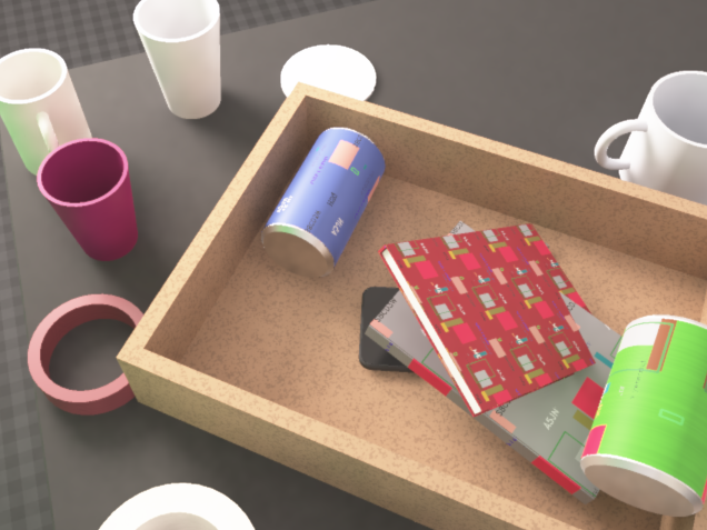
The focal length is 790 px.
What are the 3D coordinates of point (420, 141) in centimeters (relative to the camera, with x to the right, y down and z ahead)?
(5.8, -10.7, 68.1)

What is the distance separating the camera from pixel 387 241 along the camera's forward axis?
0.694 m

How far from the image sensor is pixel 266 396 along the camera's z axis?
611 mm

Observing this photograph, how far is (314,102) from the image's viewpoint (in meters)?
0.695

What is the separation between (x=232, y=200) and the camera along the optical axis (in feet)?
2.051

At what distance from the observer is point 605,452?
487 mm

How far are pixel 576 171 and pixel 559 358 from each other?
0.163m

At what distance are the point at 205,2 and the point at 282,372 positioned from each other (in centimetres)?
35.3

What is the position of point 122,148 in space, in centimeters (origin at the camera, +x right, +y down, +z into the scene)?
(-22.2, -11.3, 75.3)

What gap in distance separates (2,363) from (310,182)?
2.999 feet

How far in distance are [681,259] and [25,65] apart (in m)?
0.595

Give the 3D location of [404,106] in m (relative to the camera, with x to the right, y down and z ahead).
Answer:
(0.051, -0.159, 0.790)

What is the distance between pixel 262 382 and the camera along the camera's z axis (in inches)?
24.28

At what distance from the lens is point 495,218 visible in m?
0.710

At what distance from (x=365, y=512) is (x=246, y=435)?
0.332 feet

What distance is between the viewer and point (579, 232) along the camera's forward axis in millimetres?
693

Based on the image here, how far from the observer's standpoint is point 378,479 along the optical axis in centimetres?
52.5
